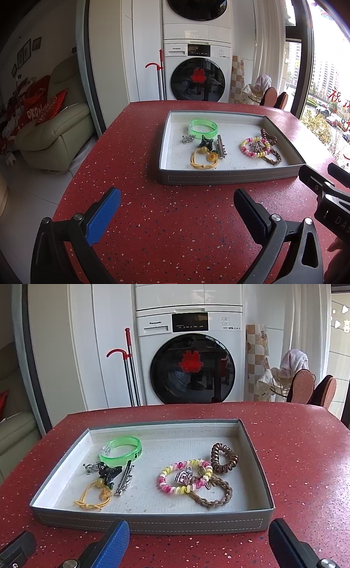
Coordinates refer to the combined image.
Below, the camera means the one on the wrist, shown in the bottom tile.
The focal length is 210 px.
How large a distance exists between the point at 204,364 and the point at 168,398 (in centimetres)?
30.5

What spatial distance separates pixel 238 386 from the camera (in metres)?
1.25

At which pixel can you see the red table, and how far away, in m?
[340, 506], 0.195 m

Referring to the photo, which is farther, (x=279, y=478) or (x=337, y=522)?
(x=279, y=478)

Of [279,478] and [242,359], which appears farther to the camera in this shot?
[242,359]

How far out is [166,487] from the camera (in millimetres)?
254

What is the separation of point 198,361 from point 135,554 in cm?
112.1

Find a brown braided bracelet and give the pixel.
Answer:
(213,494)

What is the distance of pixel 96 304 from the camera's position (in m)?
1.07

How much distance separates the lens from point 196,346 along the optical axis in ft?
3.75

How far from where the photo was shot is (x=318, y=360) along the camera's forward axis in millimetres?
881

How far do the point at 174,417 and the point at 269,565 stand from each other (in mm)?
375

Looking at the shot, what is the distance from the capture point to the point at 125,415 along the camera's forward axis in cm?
52.6

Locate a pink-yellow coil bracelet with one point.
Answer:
(185,476)

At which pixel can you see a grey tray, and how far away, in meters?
(153, 526), 0.194 meters

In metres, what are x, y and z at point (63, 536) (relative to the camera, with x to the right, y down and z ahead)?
(-0.143, 0.127, 0.207)

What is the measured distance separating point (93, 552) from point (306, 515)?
0.23 m

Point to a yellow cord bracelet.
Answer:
(93, 497)

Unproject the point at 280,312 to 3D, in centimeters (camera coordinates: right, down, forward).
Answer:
(66.2, -80.7, 114.0)

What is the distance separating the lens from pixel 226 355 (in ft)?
3.79

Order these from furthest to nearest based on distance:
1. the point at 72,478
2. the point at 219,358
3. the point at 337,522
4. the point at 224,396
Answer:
the point at 224,396, the point at 219,358, the point at 72,478, the point at 337,522

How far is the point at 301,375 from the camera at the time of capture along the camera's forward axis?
74.1 cm

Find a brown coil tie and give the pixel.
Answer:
(223,454)
